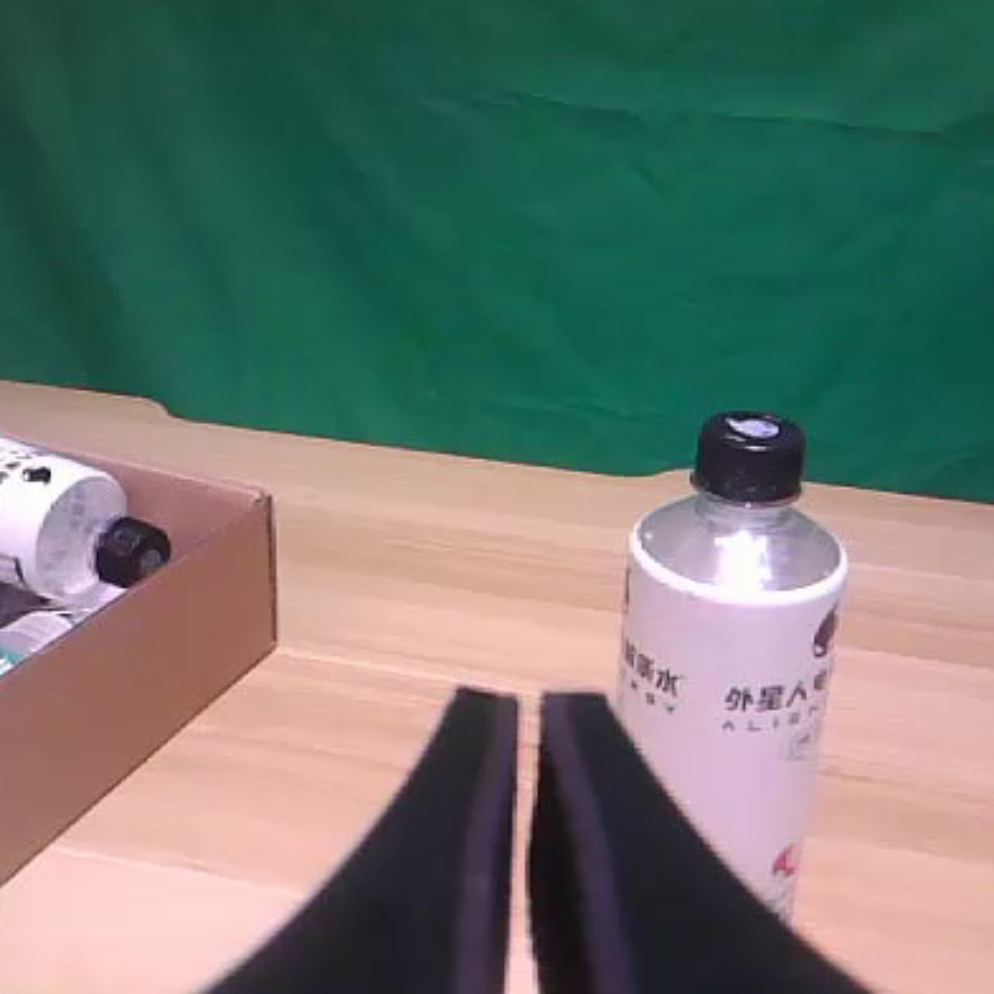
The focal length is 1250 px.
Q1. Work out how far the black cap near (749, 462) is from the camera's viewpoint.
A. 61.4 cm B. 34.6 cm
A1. B

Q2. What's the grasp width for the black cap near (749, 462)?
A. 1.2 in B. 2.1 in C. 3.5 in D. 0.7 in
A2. A

